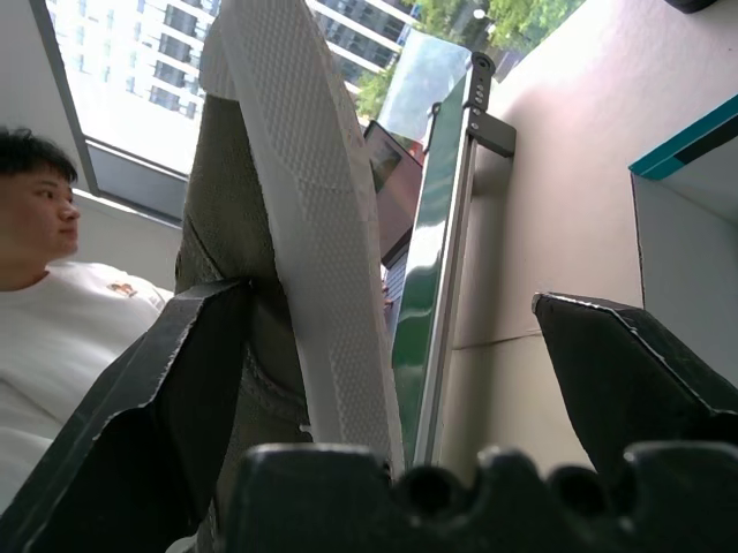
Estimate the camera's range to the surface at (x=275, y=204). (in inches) ~3.4 inches
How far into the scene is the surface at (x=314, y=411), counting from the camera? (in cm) ~9.6 centimetres
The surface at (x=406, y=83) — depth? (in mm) ~843 millimetres
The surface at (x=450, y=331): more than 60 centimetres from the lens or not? no
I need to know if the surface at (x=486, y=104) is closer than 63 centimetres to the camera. yes
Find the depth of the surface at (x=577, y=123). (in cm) ~40.5 centimetres
